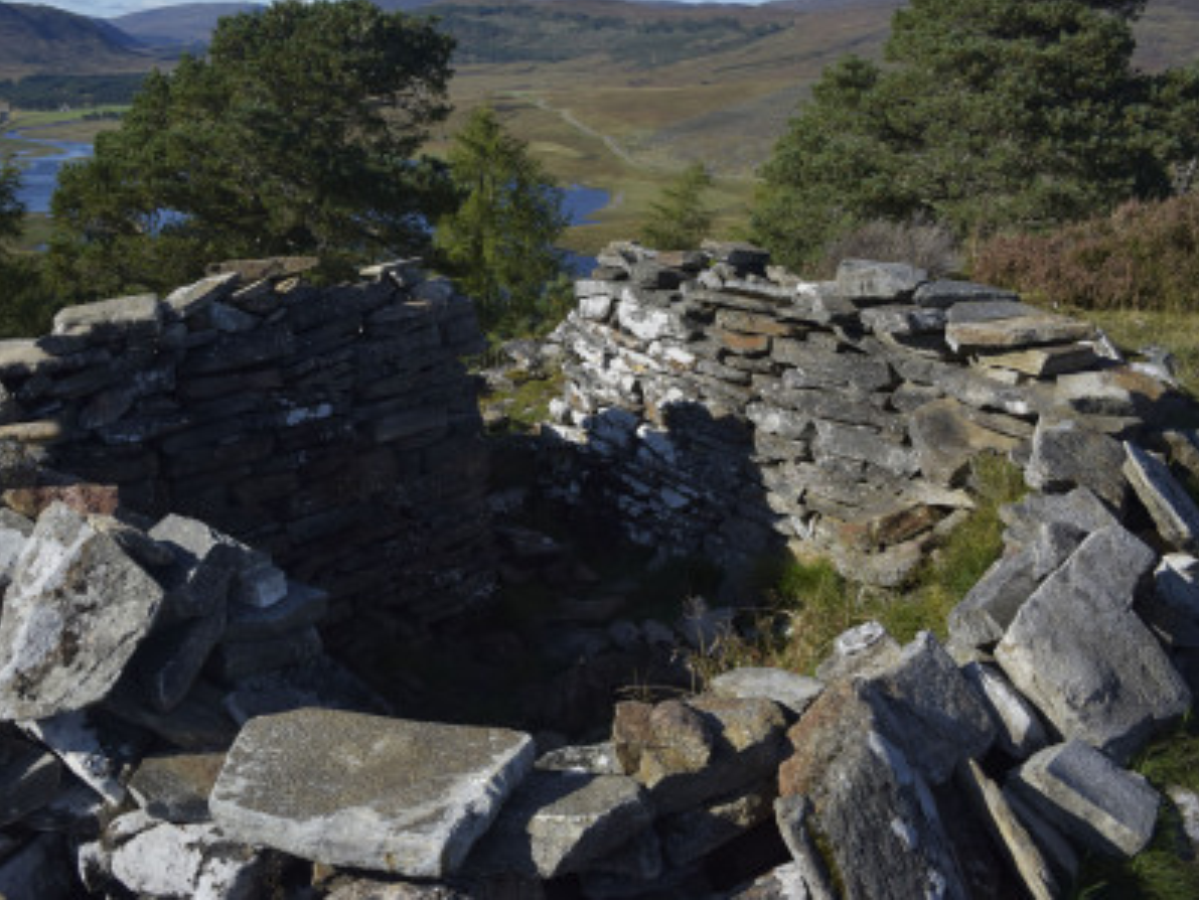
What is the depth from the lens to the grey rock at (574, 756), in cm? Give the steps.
Edge pixels: (535, 762), (621, 763)
Actual size across the line of sight ≈ 38.6 cm
Size in the image = sqrt((621 - 535)^2 + (763 - 762)^2) = 86 px
Focal length ≈ 880 px
Depth = focal length * actual size / size in the image = 880 * 38.6 / 86 = 395.0 cm
